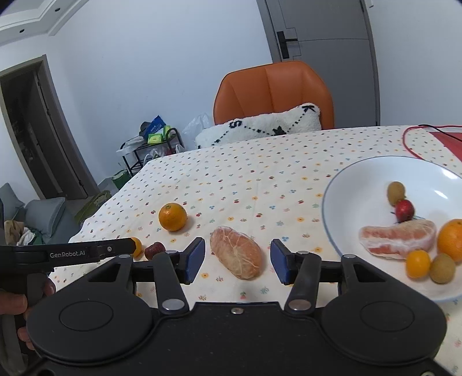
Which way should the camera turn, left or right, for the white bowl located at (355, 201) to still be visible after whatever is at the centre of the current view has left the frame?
right
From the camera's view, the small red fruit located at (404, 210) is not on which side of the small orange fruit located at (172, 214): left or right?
left
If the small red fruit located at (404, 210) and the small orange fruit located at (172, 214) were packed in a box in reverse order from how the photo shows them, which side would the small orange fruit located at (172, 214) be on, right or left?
right
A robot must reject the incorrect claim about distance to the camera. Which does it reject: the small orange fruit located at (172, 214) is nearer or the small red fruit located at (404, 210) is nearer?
the small orange fruit is nearer
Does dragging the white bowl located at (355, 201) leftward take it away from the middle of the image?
no
